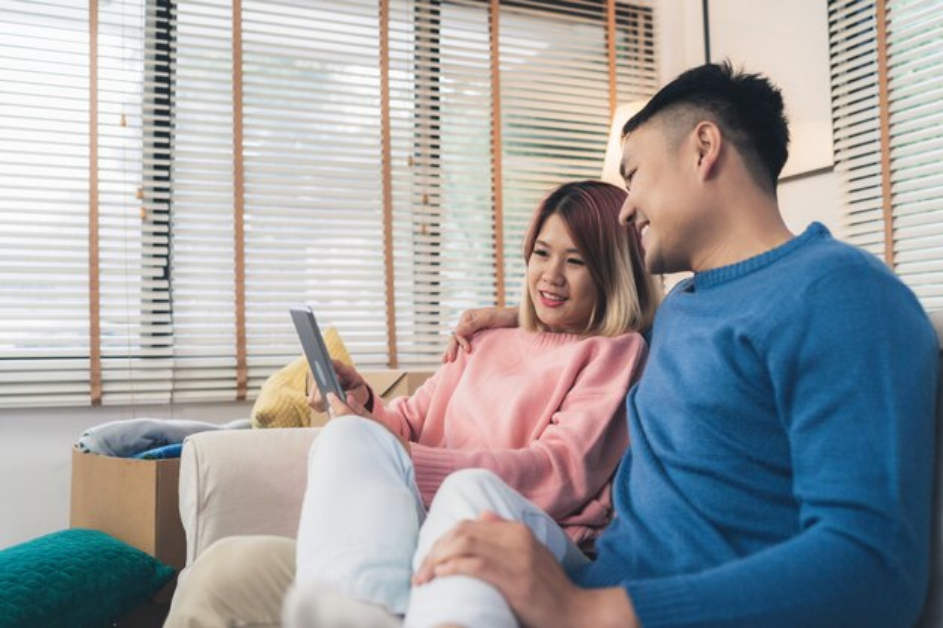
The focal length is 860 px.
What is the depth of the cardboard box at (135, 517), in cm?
191.7
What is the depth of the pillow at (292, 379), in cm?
241.0
